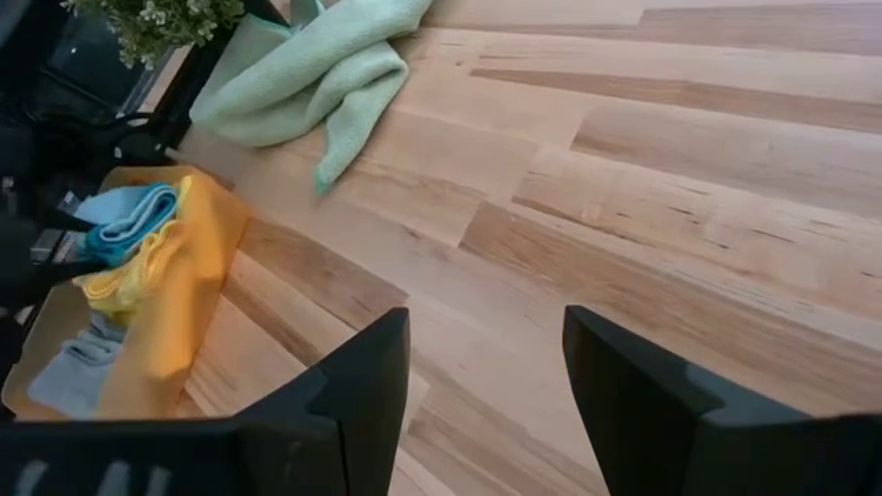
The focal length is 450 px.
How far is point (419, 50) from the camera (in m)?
0.42
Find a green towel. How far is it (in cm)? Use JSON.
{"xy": [320, 69], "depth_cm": 42.3}
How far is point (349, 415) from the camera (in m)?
0.06
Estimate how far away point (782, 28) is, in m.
0.26
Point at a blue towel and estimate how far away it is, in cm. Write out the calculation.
Pixel: (115, 239)
Endpoints: (88, 256), (165, 183)
Apparent span = √((165 − 88)² + (256 − 183)²) = 106 px
Actual span ≈ 9.5 cm
Distance from the camera = focal length × actual span / apparent span = 450 × 9.5 / 106 = 40.3 cm
